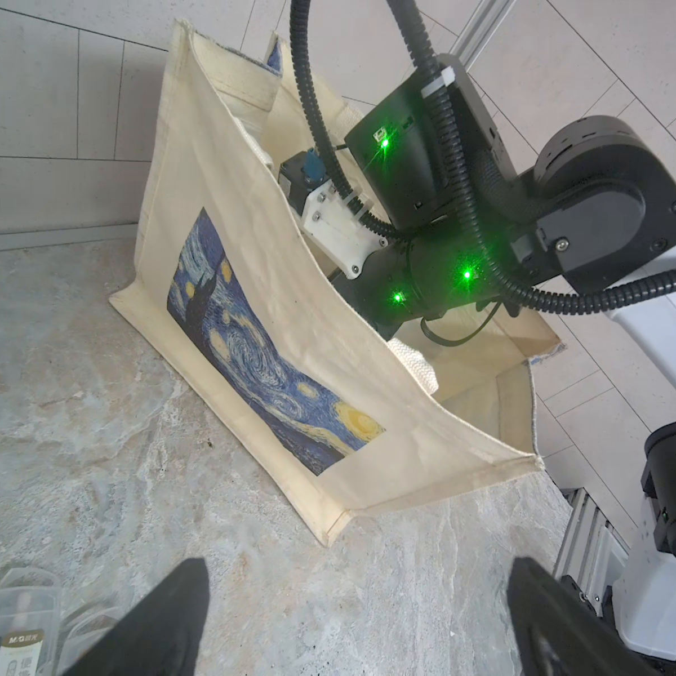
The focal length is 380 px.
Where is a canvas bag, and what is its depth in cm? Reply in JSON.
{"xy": [232, 301], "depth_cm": 30.4}
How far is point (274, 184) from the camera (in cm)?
22.1
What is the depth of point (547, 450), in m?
0.767
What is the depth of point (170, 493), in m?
0.357
